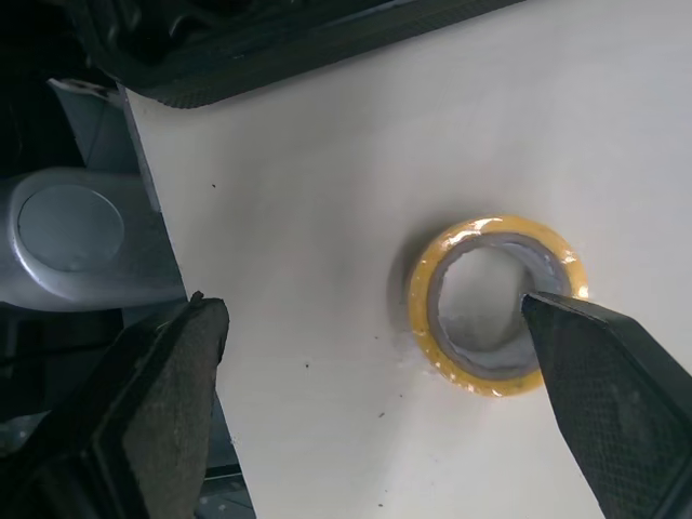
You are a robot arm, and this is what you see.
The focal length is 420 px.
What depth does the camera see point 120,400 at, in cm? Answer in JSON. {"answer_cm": 5.8}
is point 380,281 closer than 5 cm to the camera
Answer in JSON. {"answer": false}
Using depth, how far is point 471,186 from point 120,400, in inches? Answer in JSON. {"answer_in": 3.6}
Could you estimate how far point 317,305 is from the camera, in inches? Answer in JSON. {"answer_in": 4.5}
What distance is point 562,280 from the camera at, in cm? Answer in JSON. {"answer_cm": 10.5}
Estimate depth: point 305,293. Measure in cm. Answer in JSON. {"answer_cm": 11.5}
